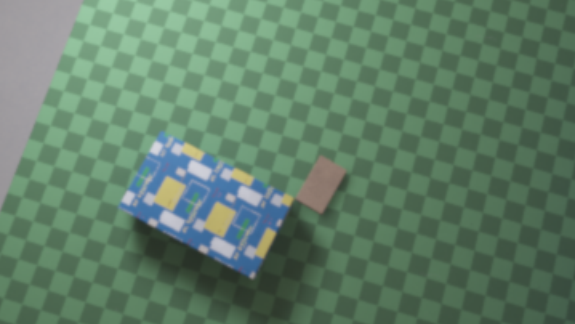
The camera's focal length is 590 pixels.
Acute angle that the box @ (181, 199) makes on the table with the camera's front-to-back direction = 66 degrees
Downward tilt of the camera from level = 79 degrees
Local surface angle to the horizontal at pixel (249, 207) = 0 degrees
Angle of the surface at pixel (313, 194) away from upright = 89 degrees
